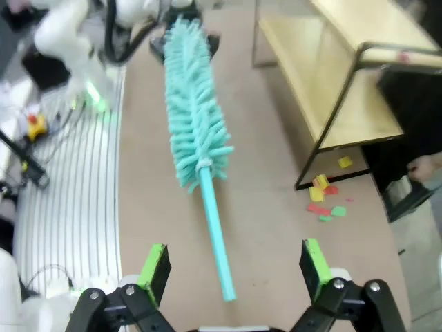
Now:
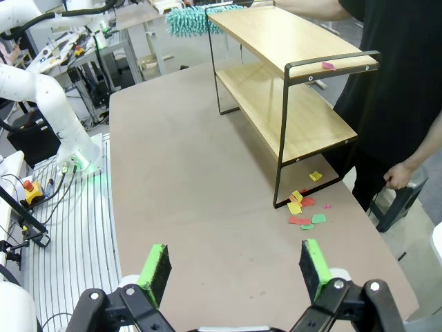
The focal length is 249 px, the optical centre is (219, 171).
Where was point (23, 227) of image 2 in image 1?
[23, 166]
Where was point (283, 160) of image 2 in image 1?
[320, 146]
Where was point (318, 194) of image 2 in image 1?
[344, 184]
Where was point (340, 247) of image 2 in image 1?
[353, 248]
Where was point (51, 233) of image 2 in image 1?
[51, 174]
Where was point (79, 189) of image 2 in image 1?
[86, 127]
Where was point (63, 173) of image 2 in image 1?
[71, 109]
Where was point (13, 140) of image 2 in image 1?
[26, 66]
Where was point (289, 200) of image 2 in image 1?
[312, 184]
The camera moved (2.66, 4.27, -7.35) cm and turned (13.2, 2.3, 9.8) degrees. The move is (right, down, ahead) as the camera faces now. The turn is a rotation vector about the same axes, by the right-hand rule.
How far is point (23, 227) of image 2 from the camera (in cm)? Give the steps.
Same point in image 1: (23, 166)
Lens distortion: too large to triangulate
Depth ≈ 74.3 cm
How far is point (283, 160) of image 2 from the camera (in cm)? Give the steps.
Same point in image 1: (320, 146)
Lens distortion: too large to triangulate
Depth ≈ 46.4 cm
